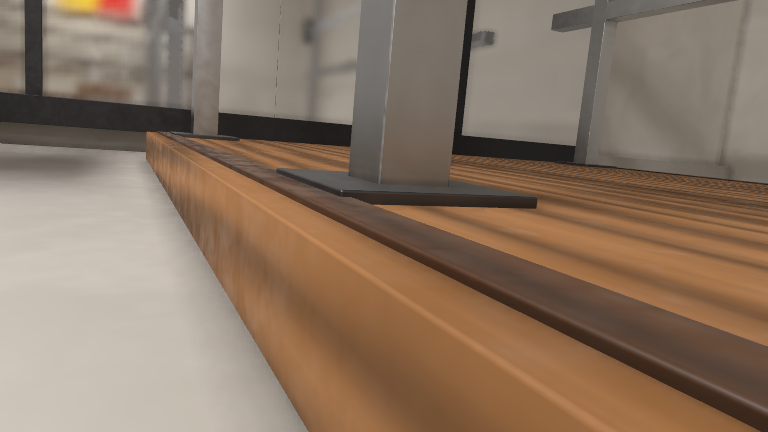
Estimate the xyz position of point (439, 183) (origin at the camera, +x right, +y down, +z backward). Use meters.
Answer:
(0.049, -0.029, -0.483)

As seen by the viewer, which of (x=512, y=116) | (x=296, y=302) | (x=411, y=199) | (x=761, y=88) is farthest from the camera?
(x=761, y=88)

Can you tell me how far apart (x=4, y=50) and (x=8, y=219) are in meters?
1.545

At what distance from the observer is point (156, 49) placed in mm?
2047

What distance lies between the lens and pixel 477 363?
0.136 m

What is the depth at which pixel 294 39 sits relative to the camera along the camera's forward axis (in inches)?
89.02

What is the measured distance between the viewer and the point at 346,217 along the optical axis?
29.6 cm

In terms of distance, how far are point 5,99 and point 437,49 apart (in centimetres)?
194.8

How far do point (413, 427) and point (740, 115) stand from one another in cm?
434.0

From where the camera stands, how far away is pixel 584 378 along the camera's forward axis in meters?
0.122

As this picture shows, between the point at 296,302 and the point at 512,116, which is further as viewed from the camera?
the point at 512,116

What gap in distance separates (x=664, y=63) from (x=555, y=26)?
4.538 feet

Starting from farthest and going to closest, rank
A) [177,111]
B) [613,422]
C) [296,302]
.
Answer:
[177,111] > [296,302] > [613,422]

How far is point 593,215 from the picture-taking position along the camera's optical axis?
0.451m

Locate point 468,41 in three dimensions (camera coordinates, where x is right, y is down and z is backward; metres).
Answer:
(0.402, -0.831, -2.600)

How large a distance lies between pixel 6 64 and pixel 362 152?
192.1cm

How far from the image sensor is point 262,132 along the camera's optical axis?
7.375ft

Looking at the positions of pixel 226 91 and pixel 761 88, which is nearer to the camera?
pixel 226 91

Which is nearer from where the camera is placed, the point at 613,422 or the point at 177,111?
the point at 613,422

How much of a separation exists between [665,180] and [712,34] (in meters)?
2.811

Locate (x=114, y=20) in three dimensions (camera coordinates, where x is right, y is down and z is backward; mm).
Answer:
(-974, -707, -1974)

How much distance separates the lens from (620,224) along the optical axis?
1.332 ft

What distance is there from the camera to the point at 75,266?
494 millimetres
